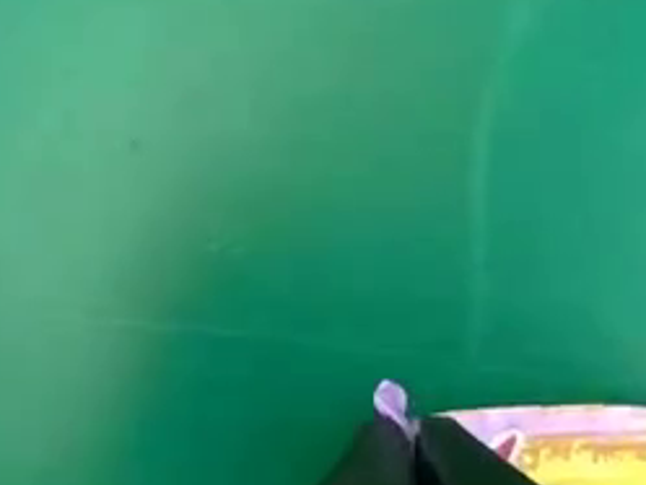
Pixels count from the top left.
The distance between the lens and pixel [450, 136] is twelve centimetres.
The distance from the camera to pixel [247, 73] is twelve centimetres.
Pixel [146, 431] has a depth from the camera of twelve centimetres.
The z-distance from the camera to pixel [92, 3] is twelve centimetres.
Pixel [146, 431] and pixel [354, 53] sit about six centimetres from each other.
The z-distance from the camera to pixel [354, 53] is twelve centimetres.
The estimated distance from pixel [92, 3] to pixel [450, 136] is five centimetres.
